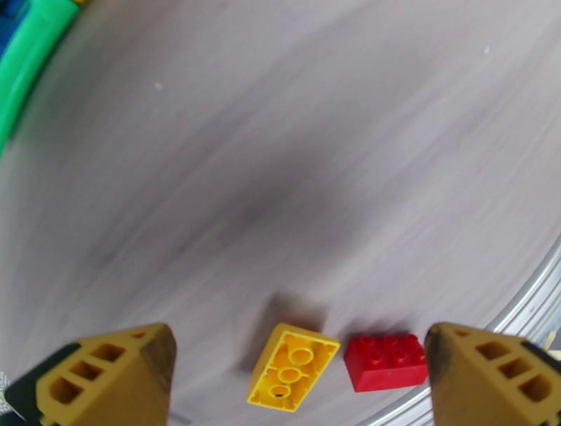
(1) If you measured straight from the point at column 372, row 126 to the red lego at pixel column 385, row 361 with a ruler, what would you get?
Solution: Around 5.0 inches.
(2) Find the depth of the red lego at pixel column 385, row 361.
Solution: It's 5.5 inches away.
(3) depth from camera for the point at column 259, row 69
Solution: Its depth is about 5.0 inches.
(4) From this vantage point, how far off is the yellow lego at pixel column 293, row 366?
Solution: Roughly 5.4 inches from the viewpoint.
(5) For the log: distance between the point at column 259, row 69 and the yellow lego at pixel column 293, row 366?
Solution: My estimate is 5.9 inches.
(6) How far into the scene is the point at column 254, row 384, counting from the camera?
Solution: I'd say 5.4 inches.
